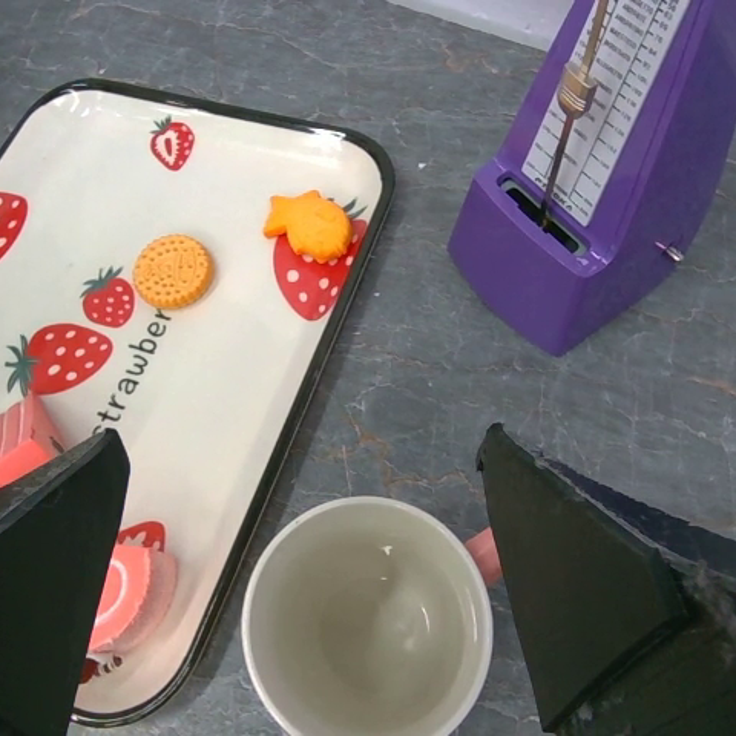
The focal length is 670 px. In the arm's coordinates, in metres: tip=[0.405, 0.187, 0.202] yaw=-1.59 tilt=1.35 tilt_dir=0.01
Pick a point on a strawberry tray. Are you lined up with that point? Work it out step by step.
Strawberry tray: pixel (129, 164)
Where the gripper would land if it went straight down: (334, 537)
Gap right in the image ≈ -0.139 m
Gap up in the image ≈ 0.266 m
Image right, in the arm's axes = (cos(yaw), sin(yaw)) = (cos(-1.59), sin(-1.59)) = (-0.019, -1.000)
Image up, in the arm's axes = (-sin(yaw), cos(yaw)) = (1.000, -0.019)
Move = gap right · image right + gap up · image up = -0.139 · (-0.019, -1.000) + 0.266 · (1.000, -0.019) = (0.269, 0.134) m
New position = tip + move = (0.405, 0.187) + (0.269, 0.134) = (0.674, 0.321) m
Distance to move = √(0.269² + 0.134²) = 0.301 m
Lined up (within 0.02 m)? 0.301 ≥ 0.02, so no
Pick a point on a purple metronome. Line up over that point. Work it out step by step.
Purple metronome: pixel (612, 154)
Where the gripper would land if it went straight down: (334, 537)
Gap right in the image ≈ 0.116 m
Gap up in the image ≈ 0.146 m
Image right, in the arm's axes = (cos(yaw), sin(yaw)) = (cos(-1.59), sin(-1.59)) = (-0.019, -1.000)
Image up, in the arm's axes = (-sin(yaw), cos(yaw)) = (1.000, -0.019)
Move = gap right · image right + gap up · image up = 0.116 · (-0.019, -1.000) + 0.146 · (1.000, -0.019) = (0.144, -0.119) m
New position = tip + move = (0.405, 0.187) + (0.144, -0.119) = (0.549, 0.068) m
Distance to move = √(0.144² + (-0.119)²) = 0.187 m
Lined up before moving (within 0.02 m)? 0.187 ≥ 0.02, so no
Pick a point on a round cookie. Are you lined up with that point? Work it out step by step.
Round cookie: pixel (175, 264)
Where the gripper would land if it went straight down: (334, 537)
Gap right in the image ≈ -0.097 m
Gap up in the image ≈ 0.178 m
Image right, in the arm's axes = (cos(yaw), sin(yaw)) = (cos(-1.59), sin(-1.59)) = (-0.019, -1.000)
Image up, in the arm's axes = (-sin(yaw), cos(yaw)) = (1.000, -0.019)
Move = gap right · image right + gap up · image up = -0.097 · (-0.019, -1.000) + 0.178 · (1.000, -0.019) = (0.180, 0.094) m
New position = tip + move = (0.405, 0.187) + (0.180, 0.094) = (0.585, 0.281) m
Distance to move = √(0.180² + 0.094²) = 0.203 m
Lined up (within 0.02 m)? 0.203 ≥ 0.02, so no
